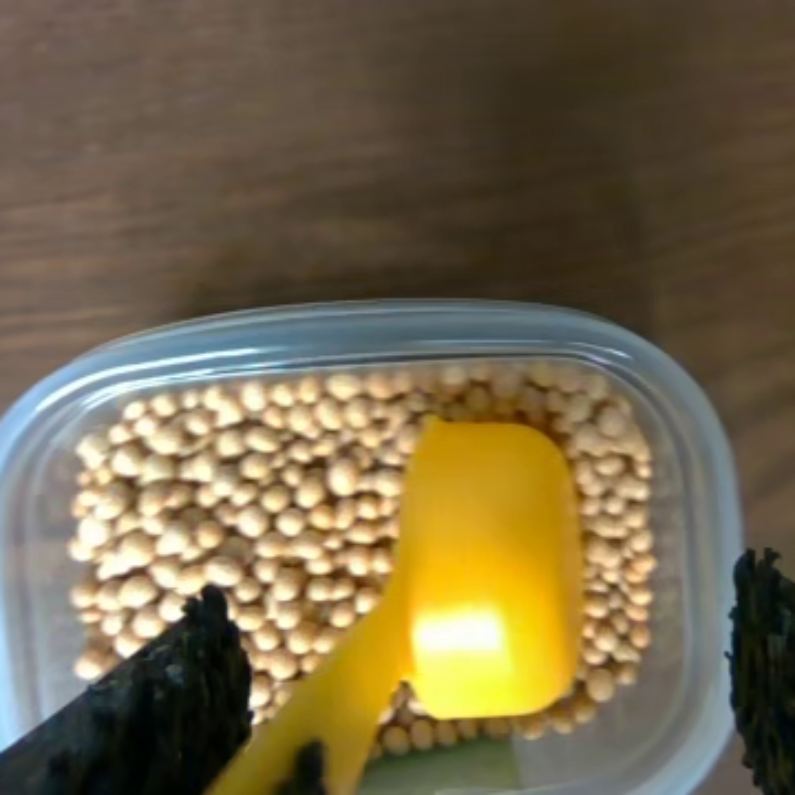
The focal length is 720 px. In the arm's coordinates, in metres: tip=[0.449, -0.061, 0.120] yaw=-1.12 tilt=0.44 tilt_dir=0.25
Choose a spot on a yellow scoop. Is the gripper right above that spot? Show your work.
Yellow scoop: pixel (467, 632)
Spot straight below the gripper: (440, 565)
Gap right in the image ~ 0.005 m
Gap up in the image ~ -0.013 m
Image right, in the arm's axes = (cos(yaw), sin(yaw)) = (cos(-1.12), sin(-1.12)) = (0.436, -0.900)
Image up, in the arm's axes = (-sin(yaw), cos(yaw)) = (0.900, 0.436)
Move = gap right * image right + gap up * image up = 0.005 * (0.436, -0.900) + (-0.013) * (0.900, 0.436) = (-0.010, -0.010) m
Target = tip + move = (0.449, -0.061) + (-0.010, -0.010) = (0.439, -0.071) m
Length of the move = sqrt((-0.010)**2 + (-0.010)**2) = 0.014 m
Lined up (within 0.02 m)? 0.014 < 0.02, so yes
